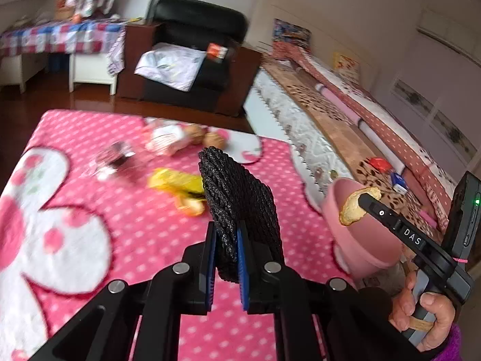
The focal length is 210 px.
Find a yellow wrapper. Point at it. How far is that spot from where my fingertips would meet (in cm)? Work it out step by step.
Where the fingertips would meet: pixel (227, 230), depth ≈ 13.1 cm
Yellow wrapper: pixel (167, 179), depth ≈ 25.1 cm
Forward = object depth - fingertip depth = 25.1 - 13.1 = 12.0 cm
Right of the fingertips ≈ -7.3 cm
Down from the fingertips ≈ -2.9 cm
Total distance = √(forward² + right² + down²) = √(12.0² + (-7.3)² + (-2.9)²) = 14.3 cm
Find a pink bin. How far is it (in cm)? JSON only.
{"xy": [359, 244], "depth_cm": 27.3}
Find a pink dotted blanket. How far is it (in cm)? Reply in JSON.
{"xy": [66, 232], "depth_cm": 18.3}
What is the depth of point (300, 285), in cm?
6.5
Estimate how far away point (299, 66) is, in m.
1.382
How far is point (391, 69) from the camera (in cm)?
203.4
